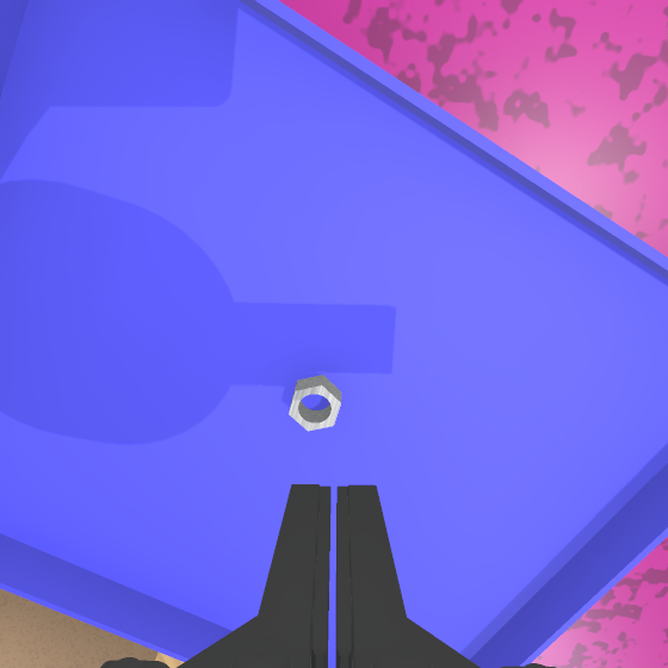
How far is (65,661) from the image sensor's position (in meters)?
0.157

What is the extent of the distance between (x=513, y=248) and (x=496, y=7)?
53 millimetres

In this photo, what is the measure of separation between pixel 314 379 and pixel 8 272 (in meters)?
0.085

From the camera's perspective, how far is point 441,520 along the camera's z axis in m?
0.155

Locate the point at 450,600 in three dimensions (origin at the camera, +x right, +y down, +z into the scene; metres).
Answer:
(0.039, 0.090, 0.167)

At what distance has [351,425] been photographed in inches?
5.63

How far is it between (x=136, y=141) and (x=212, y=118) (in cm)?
1.9

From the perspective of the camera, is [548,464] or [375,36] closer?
[375,36]

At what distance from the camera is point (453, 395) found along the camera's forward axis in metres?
0.139

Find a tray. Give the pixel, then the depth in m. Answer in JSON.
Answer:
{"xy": [277, 265], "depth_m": 0.126}

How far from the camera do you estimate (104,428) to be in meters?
0.146

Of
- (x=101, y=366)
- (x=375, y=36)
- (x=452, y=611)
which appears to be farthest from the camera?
(x=452, y=611)

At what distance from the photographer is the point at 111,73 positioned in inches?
4.38

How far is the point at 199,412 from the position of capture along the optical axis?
143mm

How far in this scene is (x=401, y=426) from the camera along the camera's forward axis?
0.143 meters

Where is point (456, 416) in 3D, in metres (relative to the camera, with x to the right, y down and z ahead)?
(0.035, 0.024, 0.141)

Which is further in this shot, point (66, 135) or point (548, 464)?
point (548, 464)

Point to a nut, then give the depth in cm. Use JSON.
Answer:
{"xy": [315, 415], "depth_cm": 13.9}

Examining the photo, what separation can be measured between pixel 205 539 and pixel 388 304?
0.098 metres
